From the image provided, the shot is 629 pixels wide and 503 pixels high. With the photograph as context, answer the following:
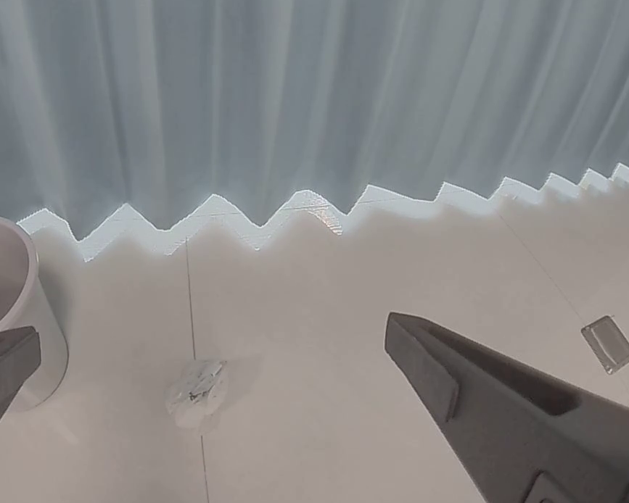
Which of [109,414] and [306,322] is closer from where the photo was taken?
[109,414]

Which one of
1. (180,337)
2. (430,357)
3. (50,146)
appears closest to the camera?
(430,357)

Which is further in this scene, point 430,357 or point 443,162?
point 443,162

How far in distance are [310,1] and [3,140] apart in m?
0.61

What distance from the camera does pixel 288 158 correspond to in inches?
27.99

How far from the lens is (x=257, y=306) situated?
2.261 ft

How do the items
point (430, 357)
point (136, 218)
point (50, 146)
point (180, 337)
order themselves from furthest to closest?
point (136, 218), point (180, 337), point (50, 146), point (430, 357)

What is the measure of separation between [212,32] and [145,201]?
0.35 metres

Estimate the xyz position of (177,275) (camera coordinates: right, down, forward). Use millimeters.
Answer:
(-256, 53, 697)

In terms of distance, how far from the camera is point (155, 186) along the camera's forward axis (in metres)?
0.63

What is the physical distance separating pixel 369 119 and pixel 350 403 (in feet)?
1.59

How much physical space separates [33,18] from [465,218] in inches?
38.53

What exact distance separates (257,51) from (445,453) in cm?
68.1

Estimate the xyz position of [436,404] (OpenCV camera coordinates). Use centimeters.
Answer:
(3.0, 3.7, 9.3)

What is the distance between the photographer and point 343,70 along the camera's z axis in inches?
24.87

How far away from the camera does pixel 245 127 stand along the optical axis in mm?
633

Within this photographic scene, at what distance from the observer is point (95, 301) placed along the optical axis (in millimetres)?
621

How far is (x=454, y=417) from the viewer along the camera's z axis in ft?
0.28

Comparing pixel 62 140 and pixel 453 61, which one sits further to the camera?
pixel 453 61

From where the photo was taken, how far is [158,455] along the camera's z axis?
490mm

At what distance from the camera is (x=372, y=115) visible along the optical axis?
67.2 centimetres

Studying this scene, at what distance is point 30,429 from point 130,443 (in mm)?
155

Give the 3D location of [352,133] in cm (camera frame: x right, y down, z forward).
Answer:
(7.9, -22.4, 72.0)
